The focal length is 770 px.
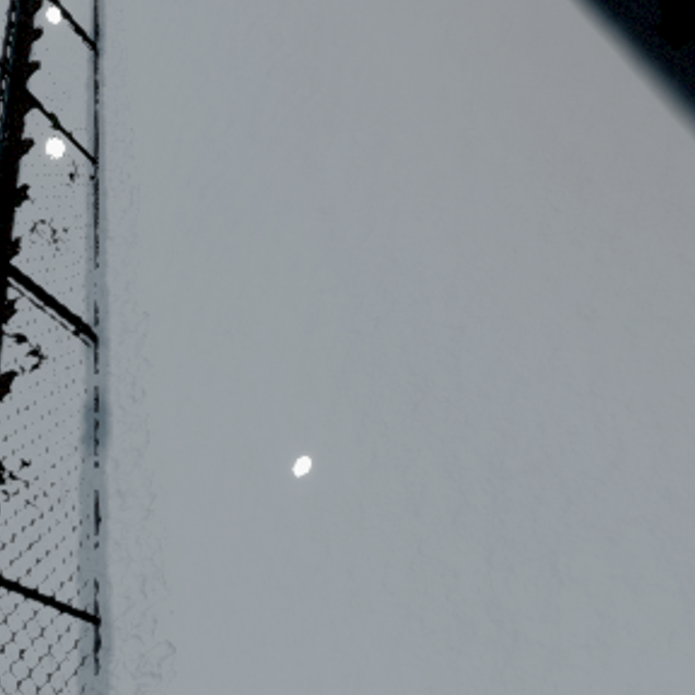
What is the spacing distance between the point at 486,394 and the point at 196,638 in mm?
1748

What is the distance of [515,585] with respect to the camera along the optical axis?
9.72 ft

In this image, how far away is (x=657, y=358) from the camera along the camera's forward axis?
11.4ft

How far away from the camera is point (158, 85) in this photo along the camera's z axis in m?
6.86

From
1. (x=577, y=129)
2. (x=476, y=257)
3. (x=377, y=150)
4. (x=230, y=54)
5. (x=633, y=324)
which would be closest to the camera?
(x=633, y=324)

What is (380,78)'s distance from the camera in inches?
228

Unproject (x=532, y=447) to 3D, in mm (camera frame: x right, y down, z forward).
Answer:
(776, 441, 3356)

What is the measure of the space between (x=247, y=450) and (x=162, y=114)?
3.68m

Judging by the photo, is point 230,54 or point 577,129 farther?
point 230,54

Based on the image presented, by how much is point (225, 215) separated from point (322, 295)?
1.29 metres

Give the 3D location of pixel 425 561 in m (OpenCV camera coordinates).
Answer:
(0.32, 0.89, 3.16)

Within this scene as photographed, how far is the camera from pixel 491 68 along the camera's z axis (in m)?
5.22

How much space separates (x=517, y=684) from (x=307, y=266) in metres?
2.73

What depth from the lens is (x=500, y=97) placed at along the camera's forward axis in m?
5.00

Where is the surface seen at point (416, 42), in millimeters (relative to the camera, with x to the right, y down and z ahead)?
(450, -2102, 5806)

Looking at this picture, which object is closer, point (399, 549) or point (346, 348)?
point (399, 549)

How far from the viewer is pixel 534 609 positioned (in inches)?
114

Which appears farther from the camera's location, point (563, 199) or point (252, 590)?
point (563, 199)

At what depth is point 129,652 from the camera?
3494 mm

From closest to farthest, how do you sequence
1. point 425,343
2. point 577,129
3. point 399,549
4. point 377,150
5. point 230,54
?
point 399,549 < point 425,343 < point 577,129 < point 377,150 < point 230,54

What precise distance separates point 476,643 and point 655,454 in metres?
1.06

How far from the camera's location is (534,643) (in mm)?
2813

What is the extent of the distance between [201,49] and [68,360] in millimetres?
3299
